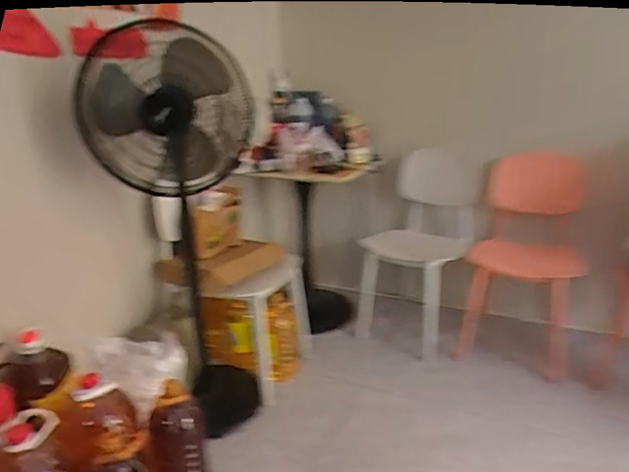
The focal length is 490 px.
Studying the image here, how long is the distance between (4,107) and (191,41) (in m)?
0.742

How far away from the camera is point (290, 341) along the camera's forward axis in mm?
1964

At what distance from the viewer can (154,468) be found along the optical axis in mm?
1354

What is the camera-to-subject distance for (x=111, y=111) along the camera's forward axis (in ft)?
4.600

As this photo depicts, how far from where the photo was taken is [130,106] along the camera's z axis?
139.4 cm

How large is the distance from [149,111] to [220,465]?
1.107 meters

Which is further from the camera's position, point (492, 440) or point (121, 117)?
point (492, 440)

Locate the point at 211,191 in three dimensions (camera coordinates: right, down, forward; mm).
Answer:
(-405, -173, 1918)

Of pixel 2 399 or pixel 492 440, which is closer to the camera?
pixel 2 399

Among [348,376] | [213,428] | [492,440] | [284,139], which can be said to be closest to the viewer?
[492,440]

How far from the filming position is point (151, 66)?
4.523ft

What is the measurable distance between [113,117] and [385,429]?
132.9 centimetres

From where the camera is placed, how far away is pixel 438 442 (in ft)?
5.211

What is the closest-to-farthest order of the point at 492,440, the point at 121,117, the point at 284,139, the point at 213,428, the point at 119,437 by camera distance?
the point at 119,437, the point at 121,117, the point at 492,440, the point at 213,428, the point at 284,139

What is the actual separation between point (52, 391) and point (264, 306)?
2.340ft

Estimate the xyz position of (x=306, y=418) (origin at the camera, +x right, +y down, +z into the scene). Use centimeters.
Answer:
(-2.7, 65.4, 174.1)

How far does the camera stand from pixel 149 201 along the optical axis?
176.0cm

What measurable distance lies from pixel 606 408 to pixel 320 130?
70.31 inches

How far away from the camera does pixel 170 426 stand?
4.621 feet

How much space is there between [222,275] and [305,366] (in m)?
0.536

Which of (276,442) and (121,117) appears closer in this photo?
(121,117)

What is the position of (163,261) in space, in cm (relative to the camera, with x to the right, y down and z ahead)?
(-60.4, 10.0, 194.7)

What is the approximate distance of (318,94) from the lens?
8.888 ft
